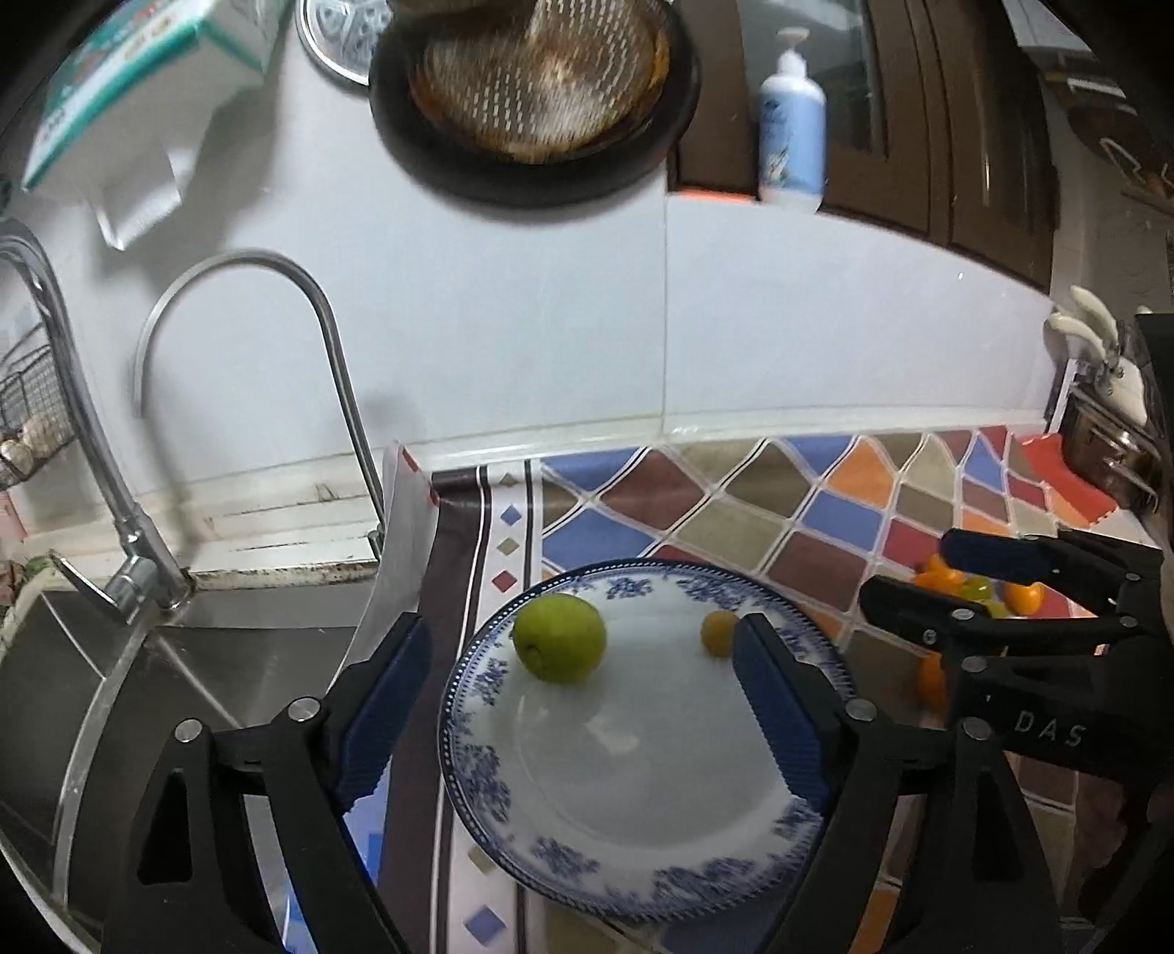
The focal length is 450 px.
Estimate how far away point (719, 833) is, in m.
0.15
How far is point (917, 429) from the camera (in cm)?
39.7
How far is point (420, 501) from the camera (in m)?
0.32
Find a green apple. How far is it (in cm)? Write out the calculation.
Position in the image: (560, 634)
Endpoints: (512, 638), (606, 638)
Size in pixels = 606 - 512 = 94 px
True size ~ 4.9 cm
Depth = focal length * true size / size in pixels = 450 * 4.9 / 94 = 23.5 cm
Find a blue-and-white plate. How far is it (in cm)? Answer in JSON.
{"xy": [633, 789], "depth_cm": 18.0}
